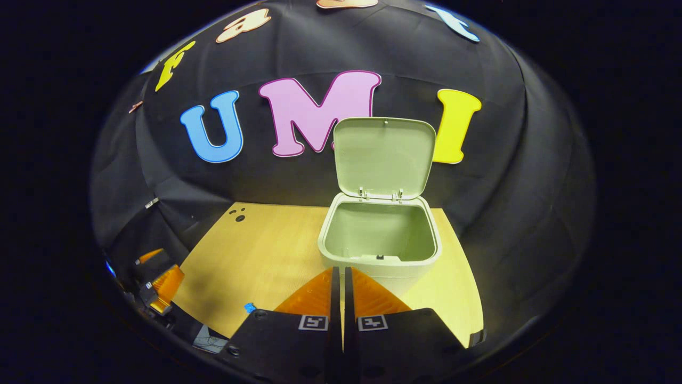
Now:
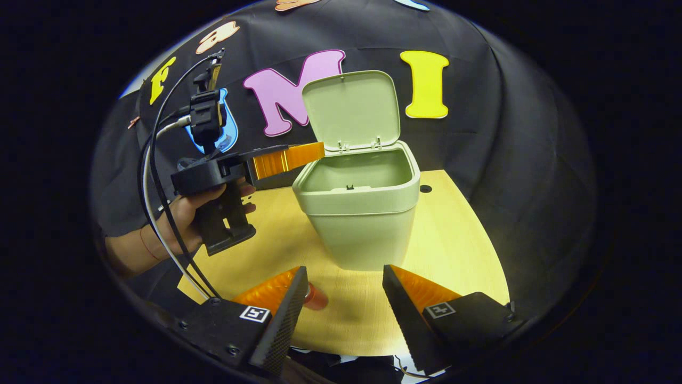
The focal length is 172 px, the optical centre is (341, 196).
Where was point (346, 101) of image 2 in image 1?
[380, 149]
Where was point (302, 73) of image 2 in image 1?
[329, 93]
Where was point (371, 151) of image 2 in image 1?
[390, 203]
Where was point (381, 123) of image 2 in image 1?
[408, 177]
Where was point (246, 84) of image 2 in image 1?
[262, 92]
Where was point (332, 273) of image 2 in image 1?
hidden
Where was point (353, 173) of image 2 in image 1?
[365, 218]
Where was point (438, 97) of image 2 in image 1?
[458, 143]
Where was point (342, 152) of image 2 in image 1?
[362, 200]
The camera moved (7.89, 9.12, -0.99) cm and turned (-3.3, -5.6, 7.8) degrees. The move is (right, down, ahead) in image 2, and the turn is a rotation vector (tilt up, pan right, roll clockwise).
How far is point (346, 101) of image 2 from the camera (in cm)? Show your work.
Same point in image 1: (380, 149)
Lens distortion: too large to triangulate
Estimated depth: about 30.4 cm
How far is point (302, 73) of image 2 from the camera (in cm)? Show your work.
Same point in image 1: (329, 93)
Lens distortion: too large to triangulate
Estimated depth: about 38.5 cm
